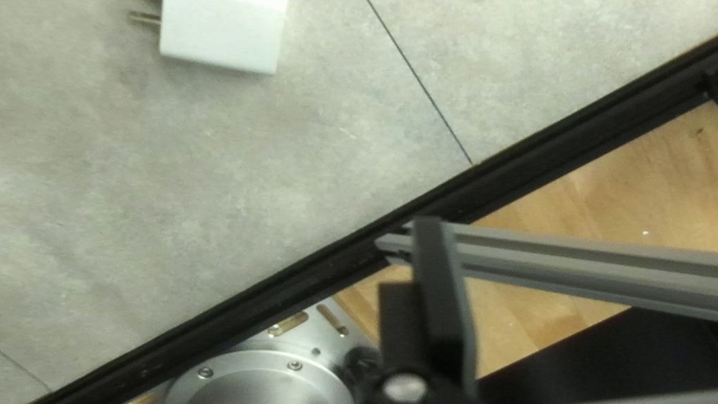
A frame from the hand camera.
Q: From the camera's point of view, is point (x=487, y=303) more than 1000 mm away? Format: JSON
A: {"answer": false}
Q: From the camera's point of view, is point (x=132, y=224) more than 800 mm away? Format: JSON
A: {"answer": false}
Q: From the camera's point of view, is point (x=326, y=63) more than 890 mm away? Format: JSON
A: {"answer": false}
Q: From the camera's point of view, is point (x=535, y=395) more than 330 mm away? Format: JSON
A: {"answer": true}
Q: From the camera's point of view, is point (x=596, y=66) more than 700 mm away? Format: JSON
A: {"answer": false}
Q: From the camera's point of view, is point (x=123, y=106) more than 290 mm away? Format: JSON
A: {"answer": true}
